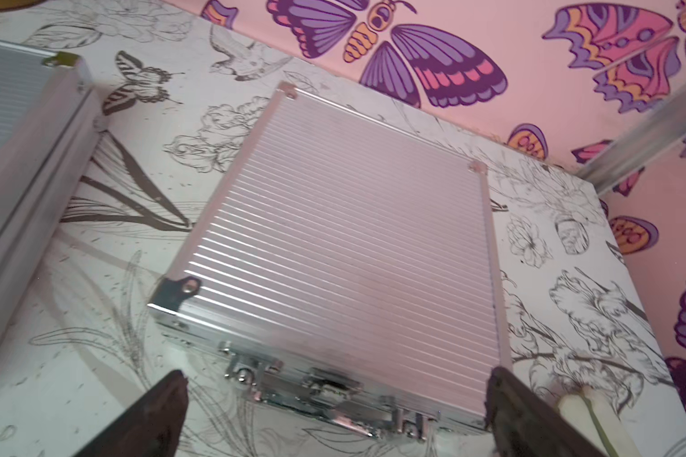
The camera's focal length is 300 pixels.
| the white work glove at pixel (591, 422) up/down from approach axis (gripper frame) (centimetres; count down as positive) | 15 |
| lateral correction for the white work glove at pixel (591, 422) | right |
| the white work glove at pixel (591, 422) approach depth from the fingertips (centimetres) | 8 |
